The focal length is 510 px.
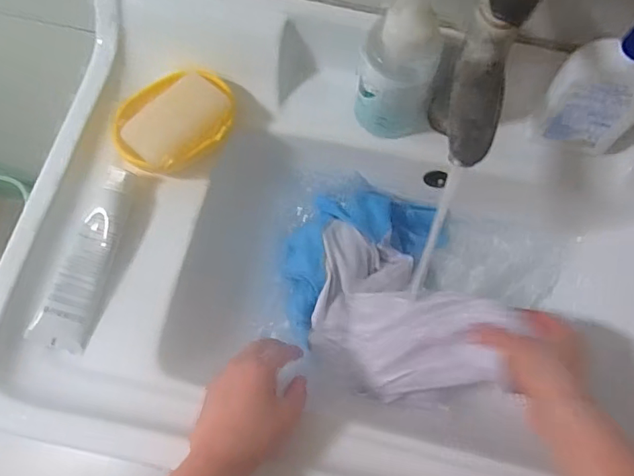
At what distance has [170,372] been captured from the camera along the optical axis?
49.6cm

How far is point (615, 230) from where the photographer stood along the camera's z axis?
1.835 ft

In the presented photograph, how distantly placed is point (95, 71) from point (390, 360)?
0.429 m

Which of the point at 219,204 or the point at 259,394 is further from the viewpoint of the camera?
the point at 219,204

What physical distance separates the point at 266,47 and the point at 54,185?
0.271 meters

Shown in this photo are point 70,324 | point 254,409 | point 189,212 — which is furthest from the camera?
point 189,212

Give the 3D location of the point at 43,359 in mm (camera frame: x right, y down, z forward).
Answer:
(-253, 112, 470)

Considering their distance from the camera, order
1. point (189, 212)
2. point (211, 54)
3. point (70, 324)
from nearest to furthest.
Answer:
point (70, 324)
point (189, 212)
point (211, 54)

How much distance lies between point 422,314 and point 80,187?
371 mm

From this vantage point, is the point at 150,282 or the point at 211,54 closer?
the point at 150,282

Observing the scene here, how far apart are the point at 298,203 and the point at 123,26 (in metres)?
0.269

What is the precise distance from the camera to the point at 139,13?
1.793 feet

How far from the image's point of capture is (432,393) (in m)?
0.564

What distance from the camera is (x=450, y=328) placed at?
1.665 ft

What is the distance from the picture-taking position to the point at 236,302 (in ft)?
1.848

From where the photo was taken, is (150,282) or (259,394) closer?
(259,394)

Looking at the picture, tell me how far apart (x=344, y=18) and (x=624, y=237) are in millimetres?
389

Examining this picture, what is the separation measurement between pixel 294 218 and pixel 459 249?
0.212 meters

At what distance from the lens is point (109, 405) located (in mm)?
479

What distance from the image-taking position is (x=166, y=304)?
508 mm

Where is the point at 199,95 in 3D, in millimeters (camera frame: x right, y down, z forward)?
(-118, -142, 509)

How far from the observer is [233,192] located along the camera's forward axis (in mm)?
555

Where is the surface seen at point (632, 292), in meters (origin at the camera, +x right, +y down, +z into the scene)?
(0.335, 0.058, 0.540)
